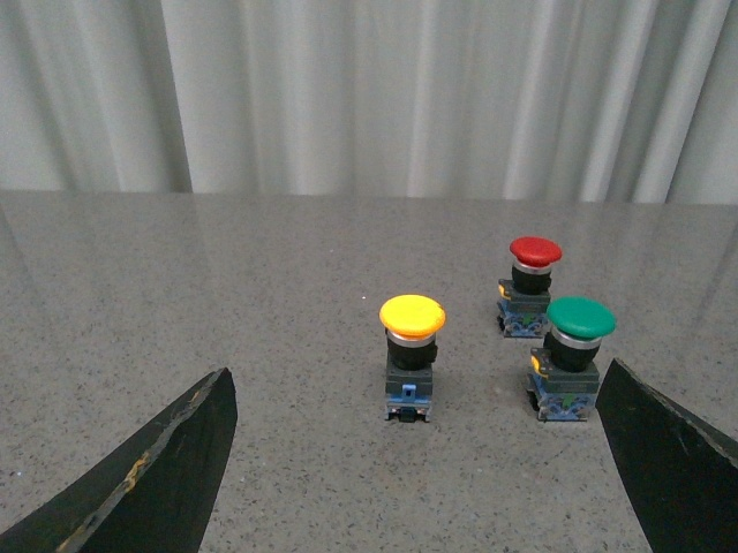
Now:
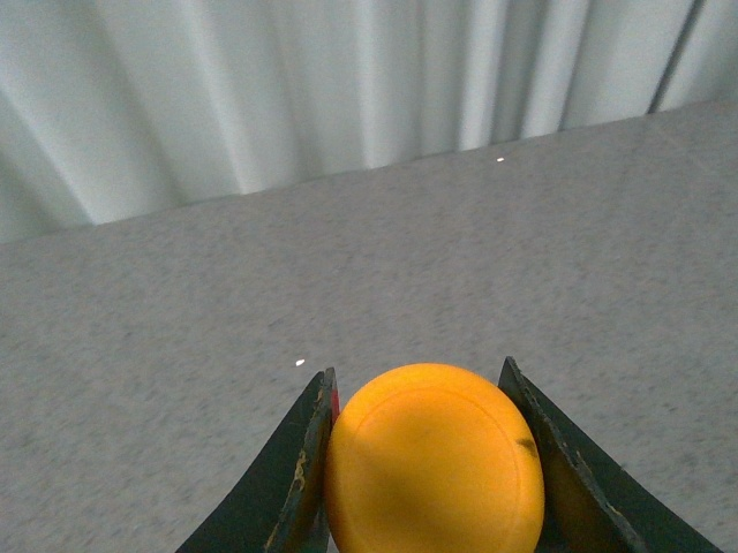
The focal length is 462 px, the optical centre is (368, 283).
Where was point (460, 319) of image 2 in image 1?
[577, 273]
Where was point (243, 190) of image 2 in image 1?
[409, 194]
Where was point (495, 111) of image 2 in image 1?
[612, 175]
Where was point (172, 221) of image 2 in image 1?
[354, 202]
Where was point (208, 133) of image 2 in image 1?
[400, 143]
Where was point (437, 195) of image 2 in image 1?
[560, 218]
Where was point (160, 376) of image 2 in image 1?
[345, 263]
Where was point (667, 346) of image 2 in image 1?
out of view
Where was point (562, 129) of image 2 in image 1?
[668, 202]
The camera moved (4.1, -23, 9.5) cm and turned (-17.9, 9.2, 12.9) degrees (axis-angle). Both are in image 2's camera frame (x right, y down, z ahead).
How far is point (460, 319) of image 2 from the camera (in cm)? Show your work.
In image 1: (577, 273)
Lens distortion: small
Corrected for the turn = (577, 273) rotated by (17.9, -9.2, -12.9) degrees = (481, 88)
Shift in y = 88 − 319 = -231 px
Pixels from centre = 88 − 283 = -195 px
Depth = (focal length × move down − pixels from centre × move ahead) ÷ shift = (462 × (-23) − (-195) × 9.5) ÷ (-231) = (-10626 − (-1852.5)) ÷ (-231) = -8773.5 ÷ (-231) = 38.0 cm
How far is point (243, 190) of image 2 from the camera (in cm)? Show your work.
In image 1: (409, 194)
Lens distortion: small
Corrected for the turn = (409, 194) rotated by (17.9, -9.2, -12.9) degrees = (294, 30)
Shift in y = 30 − 190 = -160 px
Pixels from centre = 30 − 283 = -253 px
Depth = (focal length × move down − pixels from centre × move ahead) ÷ shift = (462 × (-23) − (-253) × 9.5) ÷ (-160) = (-10626 − (-2403.5)) ÷ (-160) = -8222.5 ÷ (-160) = 51.4 cm
